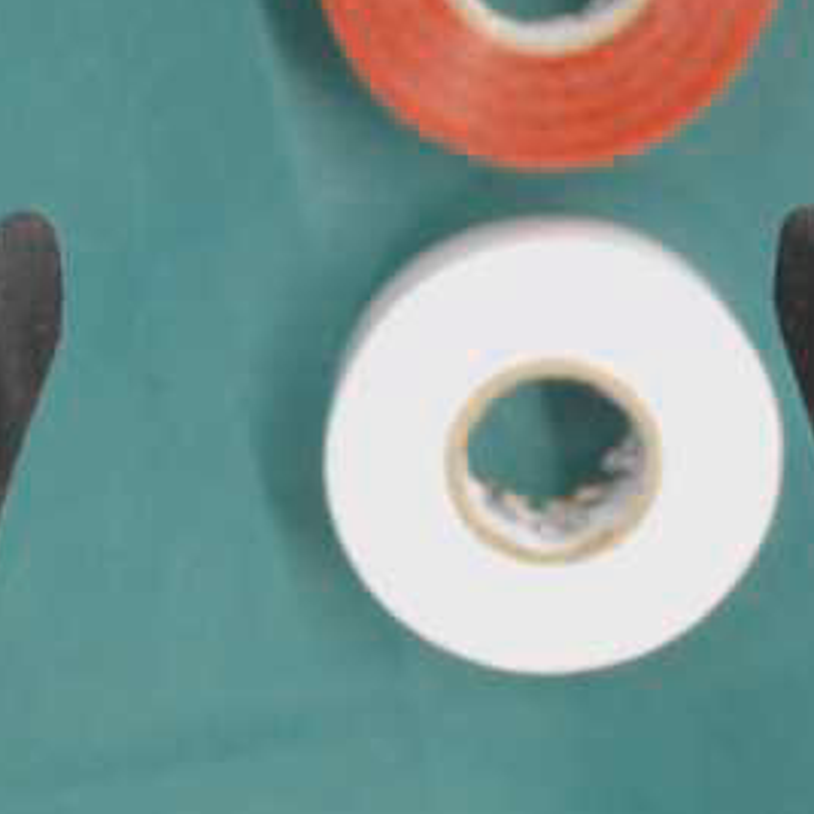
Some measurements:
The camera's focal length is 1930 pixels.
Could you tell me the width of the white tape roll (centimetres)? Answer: 7.6 cm
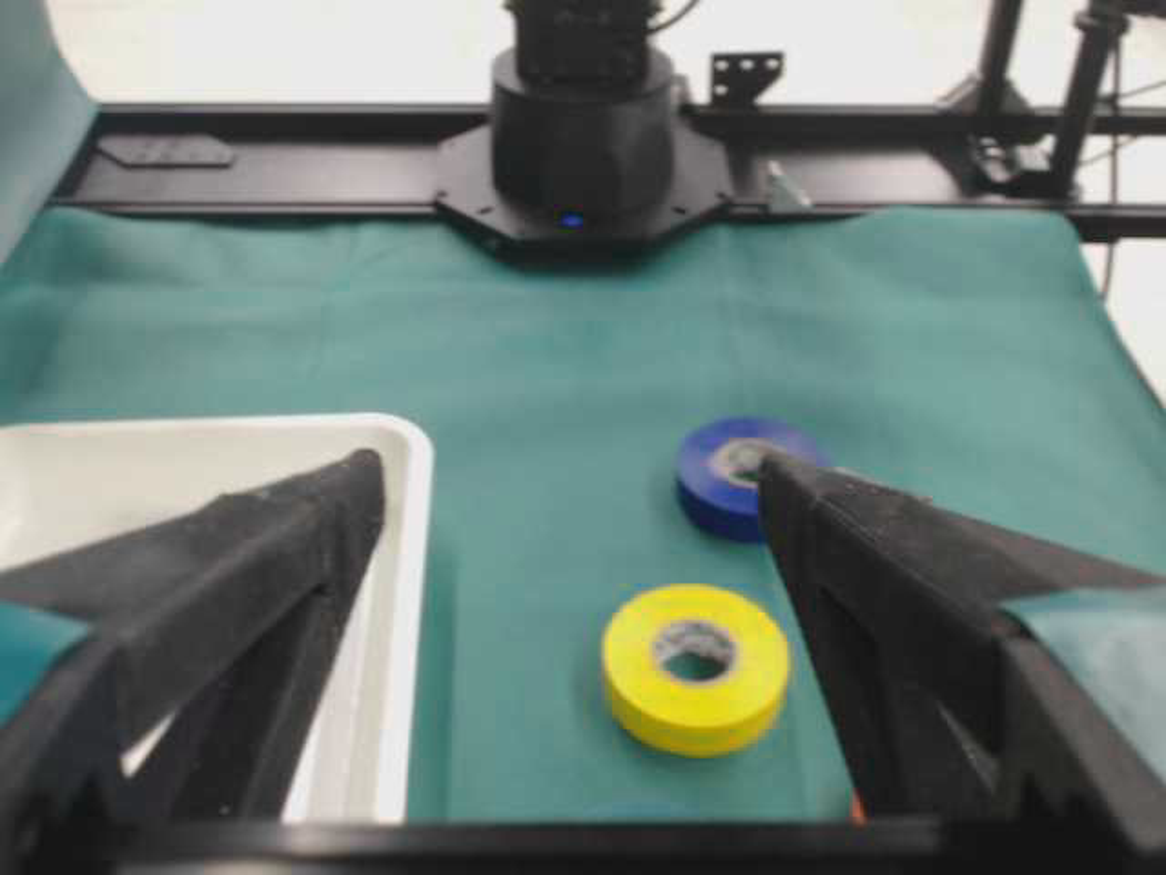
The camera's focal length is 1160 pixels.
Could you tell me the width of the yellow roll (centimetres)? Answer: 7.4 cm
